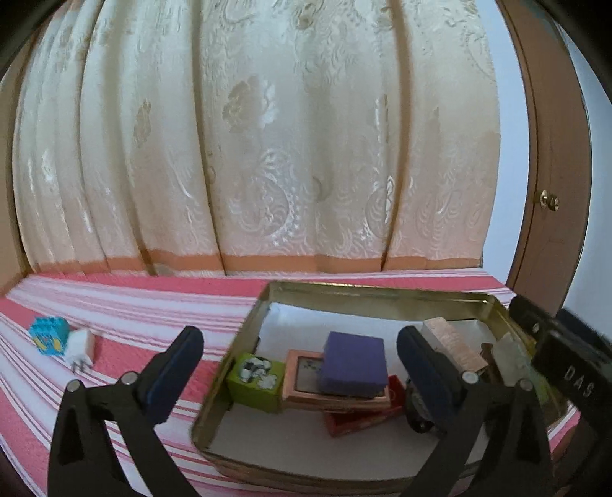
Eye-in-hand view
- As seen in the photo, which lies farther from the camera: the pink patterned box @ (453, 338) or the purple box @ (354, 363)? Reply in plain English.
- Looks like the pink patterned box.
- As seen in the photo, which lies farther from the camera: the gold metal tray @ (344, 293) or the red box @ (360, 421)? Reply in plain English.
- Looks like the gold metal tray.
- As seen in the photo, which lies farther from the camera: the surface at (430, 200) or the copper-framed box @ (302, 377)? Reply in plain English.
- Looks like the surface at (430, 200).
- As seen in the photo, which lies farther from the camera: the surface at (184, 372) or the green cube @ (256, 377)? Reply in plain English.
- Looks like the green cube @ (256, 377).
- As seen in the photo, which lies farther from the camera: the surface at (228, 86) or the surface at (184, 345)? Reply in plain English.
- Looks like the surface at (228, 86).
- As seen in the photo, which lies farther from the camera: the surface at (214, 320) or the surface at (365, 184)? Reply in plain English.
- Looks like the surface at (365, 184).
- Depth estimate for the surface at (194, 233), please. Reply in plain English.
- Roughly 33.7 centimeters from the viewpoint.
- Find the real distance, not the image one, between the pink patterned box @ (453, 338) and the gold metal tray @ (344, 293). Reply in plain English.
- approx 13.0 centimeters
